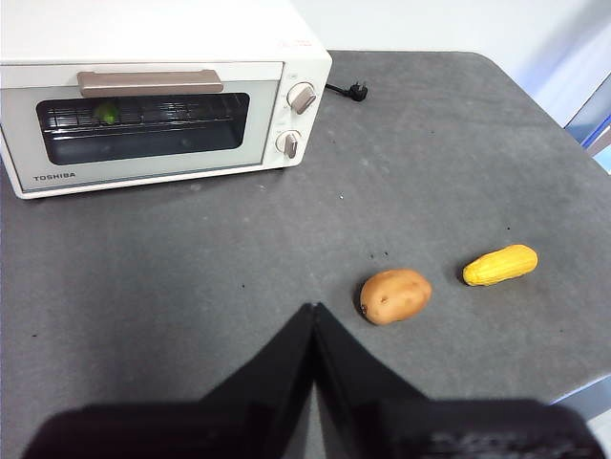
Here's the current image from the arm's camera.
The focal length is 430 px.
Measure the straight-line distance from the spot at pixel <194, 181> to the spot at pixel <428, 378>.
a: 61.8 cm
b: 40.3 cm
b
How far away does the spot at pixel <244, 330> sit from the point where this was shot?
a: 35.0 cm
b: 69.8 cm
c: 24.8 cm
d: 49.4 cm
d
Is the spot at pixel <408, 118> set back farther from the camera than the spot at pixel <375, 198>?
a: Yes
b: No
a
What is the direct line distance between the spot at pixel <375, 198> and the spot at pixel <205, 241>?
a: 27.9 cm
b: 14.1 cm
a
